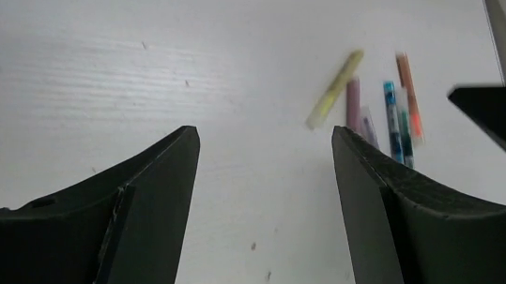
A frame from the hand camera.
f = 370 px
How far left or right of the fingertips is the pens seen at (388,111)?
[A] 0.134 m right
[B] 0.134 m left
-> A
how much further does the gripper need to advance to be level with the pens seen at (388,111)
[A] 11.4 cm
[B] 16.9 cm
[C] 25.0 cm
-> B
